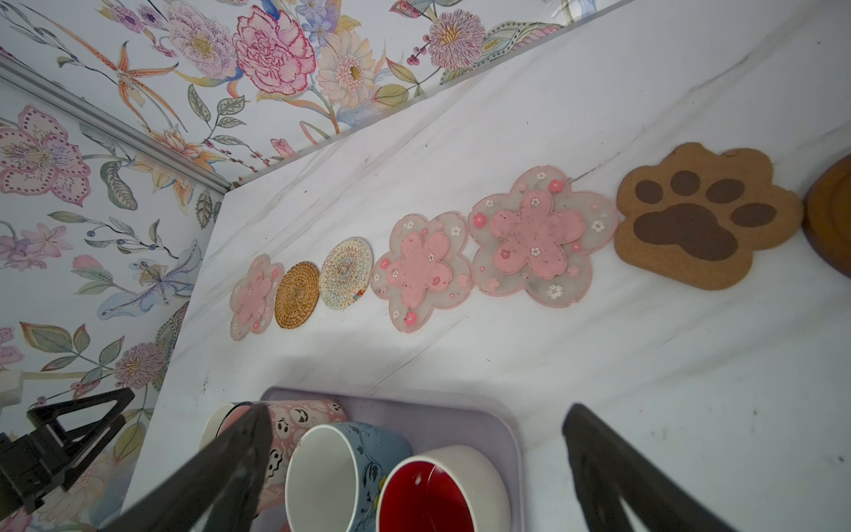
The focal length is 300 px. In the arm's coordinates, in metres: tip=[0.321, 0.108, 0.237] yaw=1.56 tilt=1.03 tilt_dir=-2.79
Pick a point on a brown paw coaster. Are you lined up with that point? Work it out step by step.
Brown paw coaster: pixel (704, 209)
Spot straight below the gripper: (538, 413)
Offset right in the picture ≈ 0.162 m
Offset up in the picture ≈ 0.143 m
Picture right, in the arm's axes = (cos(yaw), sin(yaw)) = (cos(1.56), sin(1.56)) = (0.011, 1.000)
Picture up, in the arm's axes = (-sin(yaw), cos(yaw)) = (-1.000, 0.011)
Move = offset right * picture right + offset up * picture up = 0.162 * (0.011, 1.000) + 0.143 * (-1.000, 0.011) = (-0.141, 0.164) m
Goal = tip + move = (0.321, 0.108) + (-0.141, 0.164) = (0.180, 0.272) m
Distance to move = sqrt((-0.141)^2 + 0.164^2) = 0.216 m
Lined up (within 0.02 m)? 0.216 >= 0.02, so no
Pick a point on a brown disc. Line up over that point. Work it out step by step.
Brown disc: pixel (297, 298)
Spot straight below the gripper: (538, 413)
Offset right in the picture ≈ -0.355 m
Offset up in the picture ≈ 0.163 m
Picture right, in the arm's axes = (cos(yaw), sin(yaw)) = (cos(1.56), sin(1.56)) = (0.011, 1.000)
Picture up, in the arm's axes = (-sin(yaw), cos(yaw)) = (-1.000, 0.011)
Move = offset right * picture right + offset up * picture up = -0.355 * (0.011, 1.000) + 0.163 * (-1.000, 0.011) = (-0.167, -0.353) m
Goal = tip + move = (0.321, 0.108) + (-0.167, -0.353) = (0.154, -0.245) m
Distance to move = sqrt((-0.167)^2 + (-0.353)^2) = 0.391 m
Lined up already (within 0.02 m)? 0.391 >= 0.02, so no
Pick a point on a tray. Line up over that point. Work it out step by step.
Tray: pixel (435, 427)
Spot straight below the gripper: (538, 413)
Offset right in the picture ≈ -0.102 m
Offset up in the picture ≈ -0.012 m
Picture right, in the arm's axes = (cos(yaw), sin(yaw)) = (cos(1.56), sin(1.56)) = (0.011, 1.000)
Picture up, in the arm's axes = (-sin(yaw), cos(yaw)) = (-1.000, 0.011)
Move = offset right * picture right + offset up * picture up = -0.102 * (0.011, 1.000) + (-0.012) * (-1.000, 0.011) = (0.011, -0.102) m
Goal = tip + move = (0.321, 0.108) + (0.011, -0.102) = (0.332, 0.006) m
Distance to move = sqrt(0.011^2 + (-0.102)^2) = 0.103 m
Lined up already (within 0.02 m)? 0.103 >= 0.02, so no
